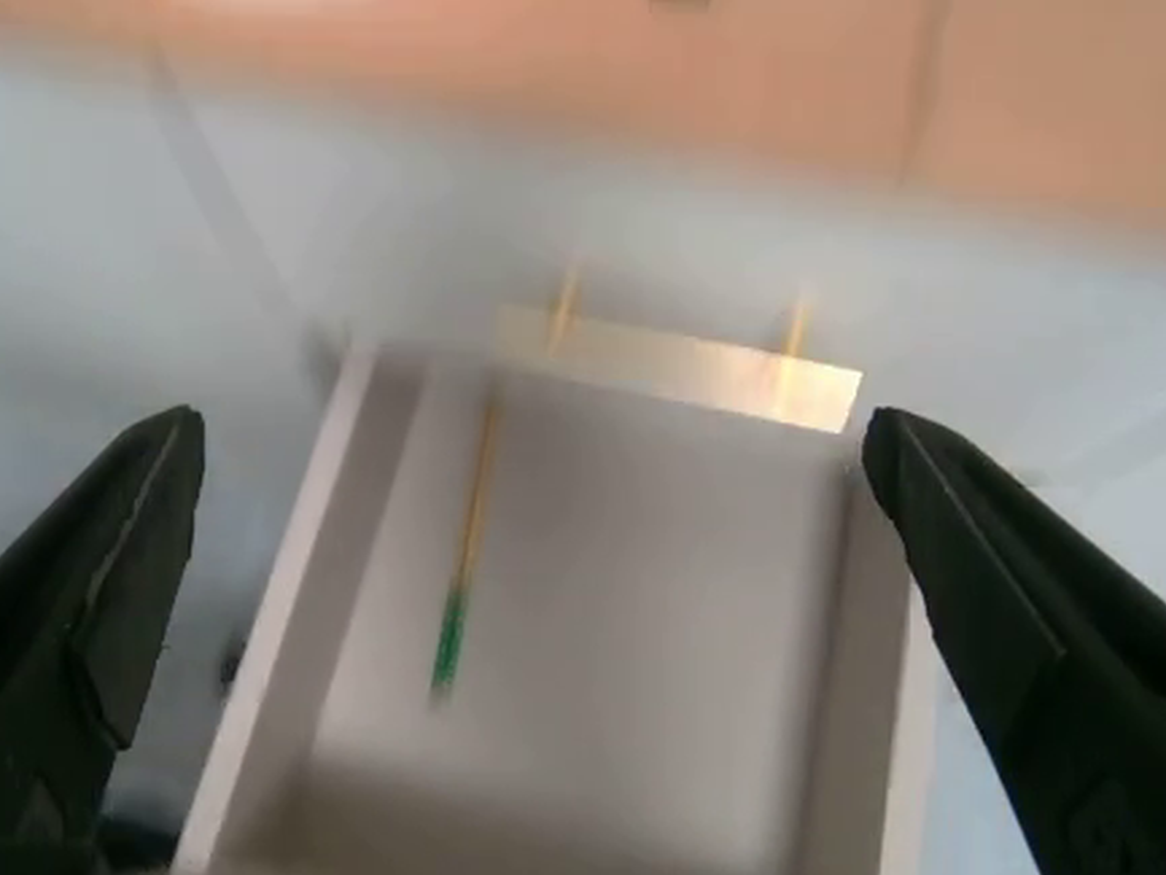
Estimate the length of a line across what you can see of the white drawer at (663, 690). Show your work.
Physical size ≈ 35.6 cm
Edges: (257, 626), (930, 733)
Size in pixels = sqrt((930 - 257)^2 + (733 - 626)^2) = 681 px
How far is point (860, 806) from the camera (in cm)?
47.9
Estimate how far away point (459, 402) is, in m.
0.657
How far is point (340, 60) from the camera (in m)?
0.265
